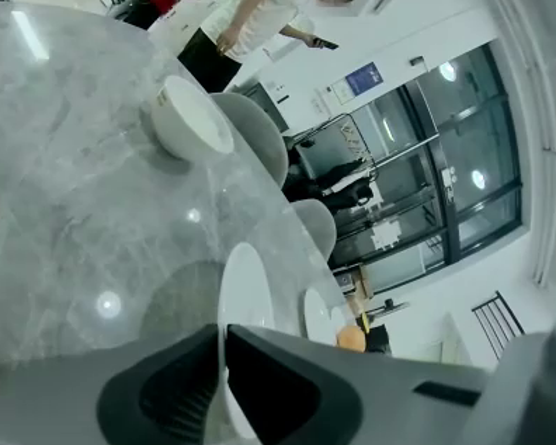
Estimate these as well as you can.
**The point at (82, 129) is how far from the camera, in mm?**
approximately 102 mm

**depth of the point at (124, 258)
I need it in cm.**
approximately 10.5 cm

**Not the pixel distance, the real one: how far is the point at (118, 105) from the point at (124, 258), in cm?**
approximately 15.1 cm

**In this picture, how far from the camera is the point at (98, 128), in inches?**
approximately 4.6 in

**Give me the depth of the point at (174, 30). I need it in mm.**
approximately 1821 mm

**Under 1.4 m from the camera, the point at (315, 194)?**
no

